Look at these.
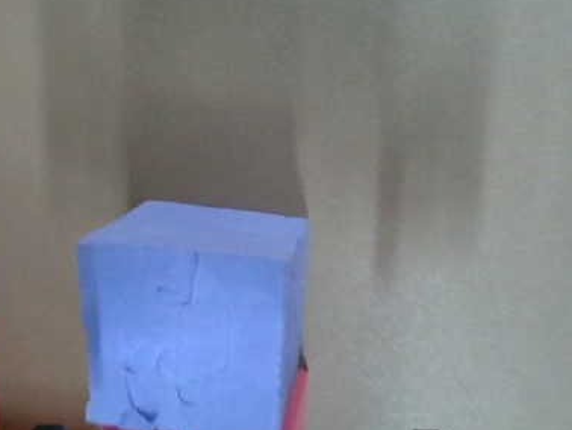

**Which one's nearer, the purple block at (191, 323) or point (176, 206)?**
The purple block at (191, 323)

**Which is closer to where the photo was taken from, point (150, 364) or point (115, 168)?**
Point (150, 364)

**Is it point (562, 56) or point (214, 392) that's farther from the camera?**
Point (562, 56)

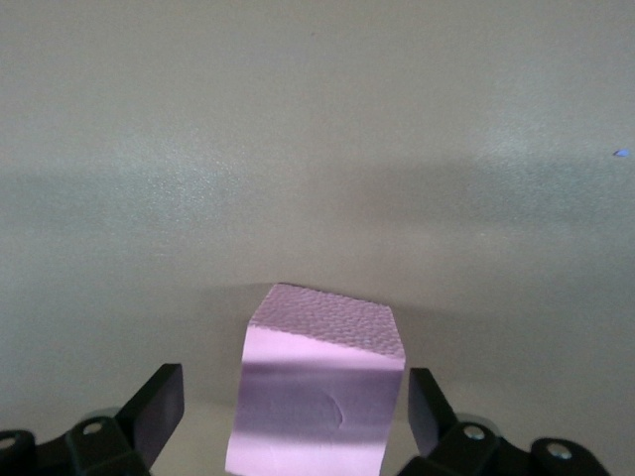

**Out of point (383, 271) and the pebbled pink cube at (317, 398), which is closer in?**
The pebbled pink cube at (317, 398)

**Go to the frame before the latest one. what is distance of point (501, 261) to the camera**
Around 20.9 cm

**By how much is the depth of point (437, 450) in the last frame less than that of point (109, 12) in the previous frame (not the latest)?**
11.6 cm

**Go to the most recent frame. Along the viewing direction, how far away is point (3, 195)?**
Around 20.4 cm

